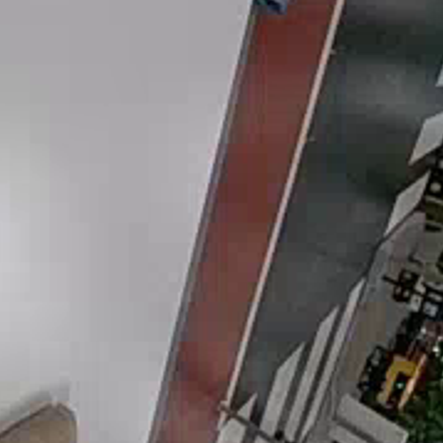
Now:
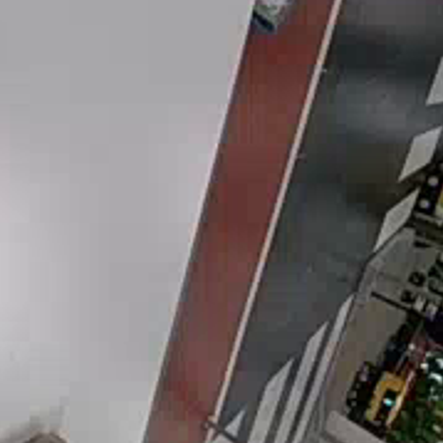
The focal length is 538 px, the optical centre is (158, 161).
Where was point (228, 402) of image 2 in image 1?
[240, 387]
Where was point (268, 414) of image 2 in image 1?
[280, 398]
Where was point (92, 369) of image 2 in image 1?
[101, 343]
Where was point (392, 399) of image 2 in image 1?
[404, 383]
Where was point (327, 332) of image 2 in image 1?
[338, 317]
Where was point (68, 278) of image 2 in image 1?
[73, 247]
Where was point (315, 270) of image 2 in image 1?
[326, 255]
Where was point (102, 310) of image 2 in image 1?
[110, 282]
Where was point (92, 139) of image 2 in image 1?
[96, 102]
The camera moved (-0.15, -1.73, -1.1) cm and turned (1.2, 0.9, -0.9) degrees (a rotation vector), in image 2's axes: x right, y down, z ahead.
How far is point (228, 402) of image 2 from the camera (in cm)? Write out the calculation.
In image 1: (240, 387)
Lens distortion: small
Without the rotation = (240, 387) rotated by (-1.2, -0.9, 0.9) degrees = (228, 401)
Shift in y = 401 - 402 = -1 px, too small to triangulate
Depth by eye: about 375.5 cm
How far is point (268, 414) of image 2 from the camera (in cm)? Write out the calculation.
In image 1: (280, 398)
Lens distortion: small
Without the rotation = (280, 398) rotated by (-1.2, -0.9, 0.9) degrees = (268, 413)
Shift in y = 413 - 414 = -1 px, too small to triangulate
Depth by eye: about 474.8 cm
